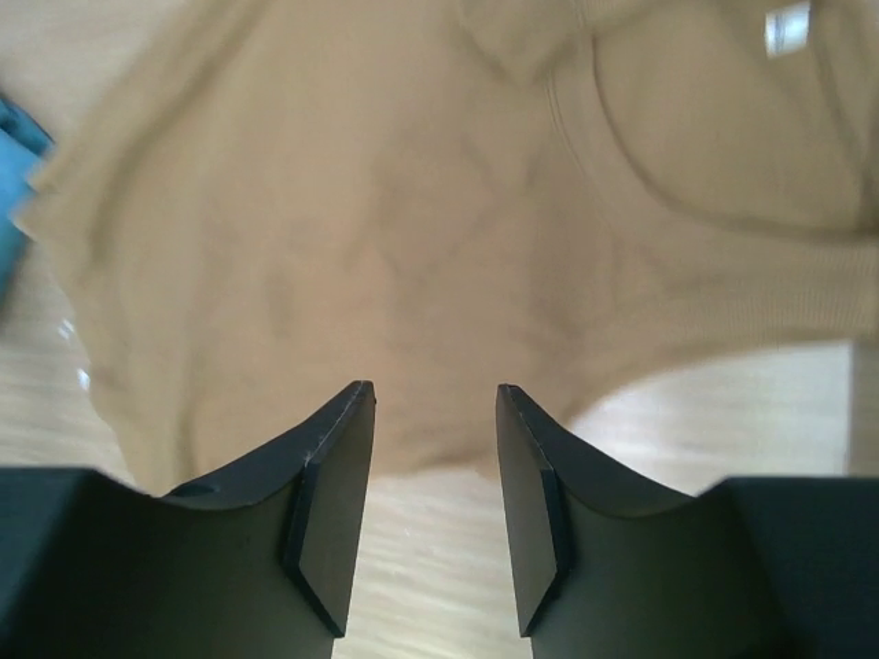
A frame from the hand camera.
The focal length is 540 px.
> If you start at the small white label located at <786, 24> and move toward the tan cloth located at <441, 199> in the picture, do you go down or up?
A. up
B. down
B.
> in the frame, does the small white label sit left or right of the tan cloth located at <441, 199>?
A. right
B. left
A.
